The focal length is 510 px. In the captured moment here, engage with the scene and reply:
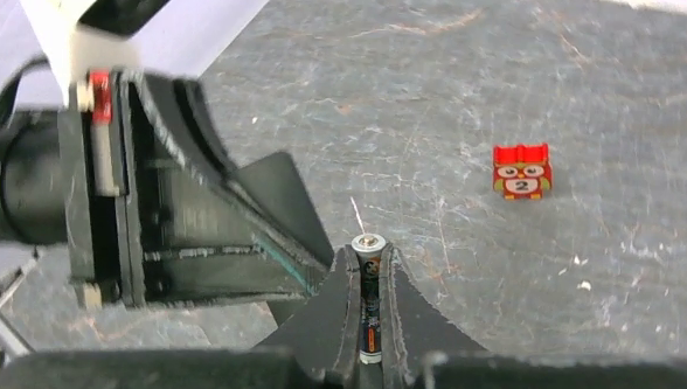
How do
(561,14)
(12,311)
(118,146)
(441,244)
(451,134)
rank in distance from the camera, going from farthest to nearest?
(12,311) > (561,14) > (451,134) > (441,244) > (118,146)

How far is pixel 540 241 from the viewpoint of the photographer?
46.6cm

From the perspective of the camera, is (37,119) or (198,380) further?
(37,119)

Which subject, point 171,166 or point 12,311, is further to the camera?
point 12,311

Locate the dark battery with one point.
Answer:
(367, 326)

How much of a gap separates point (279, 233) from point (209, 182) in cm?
3.7

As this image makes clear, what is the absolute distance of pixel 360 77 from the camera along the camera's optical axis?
25.96 inches

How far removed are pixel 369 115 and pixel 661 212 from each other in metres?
0.334

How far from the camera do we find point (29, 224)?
8.88 inches

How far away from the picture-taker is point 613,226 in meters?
0.450

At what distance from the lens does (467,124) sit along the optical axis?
56.4cm

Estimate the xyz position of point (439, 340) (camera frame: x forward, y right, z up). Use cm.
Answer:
(8.1, 1.6, -2.4)

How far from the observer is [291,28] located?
2.499 ft

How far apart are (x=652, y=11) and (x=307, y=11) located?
467 millimetres

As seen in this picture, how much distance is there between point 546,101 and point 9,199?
50.1cm

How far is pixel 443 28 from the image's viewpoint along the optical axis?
25.91 inches

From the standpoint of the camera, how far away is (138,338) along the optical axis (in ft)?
1.843

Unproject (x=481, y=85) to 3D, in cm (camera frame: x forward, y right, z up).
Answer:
(58.7, 16.4, 12.8)
